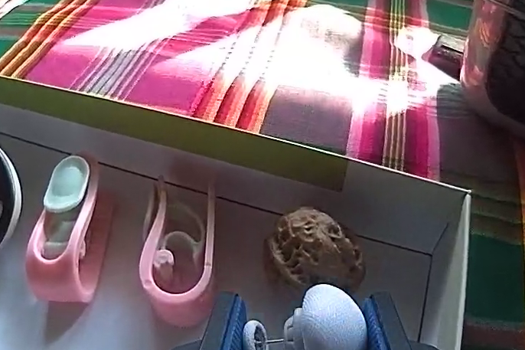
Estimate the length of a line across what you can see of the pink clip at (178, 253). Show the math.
Real span ≈ 2.1 cm
Edges: (141, 253), (212, 253)
Span in pixels = 212 - 141 = 71 px
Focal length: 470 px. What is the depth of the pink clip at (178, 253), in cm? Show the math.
Distance from the camera = focal length · real span / span in pixels = 470 · 2.1 / 71 = 13.9 cm
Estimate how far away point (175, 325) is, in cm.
13.5
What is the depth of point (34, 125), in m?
0.169
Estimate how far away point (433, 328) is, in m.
0.128
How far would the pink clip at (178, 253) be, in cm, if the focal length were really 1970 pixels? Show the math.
Distance from the camera = focal length · real span / span in pixels = 1970 · 2.1 / 71 = 58.3 cm
